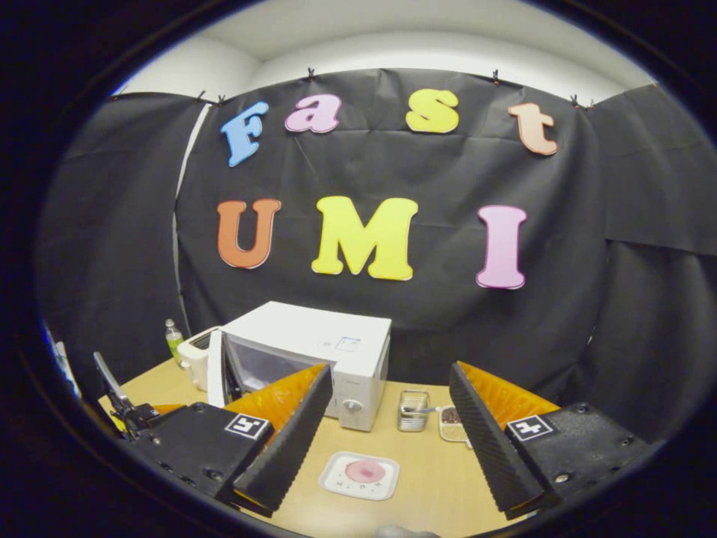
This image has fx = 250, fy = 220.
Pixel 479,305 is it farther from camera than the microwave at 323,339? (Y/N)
Y
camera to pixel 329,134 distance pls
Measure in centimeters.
76.2 cm
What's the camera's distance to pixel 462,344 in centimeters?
74.8 cm
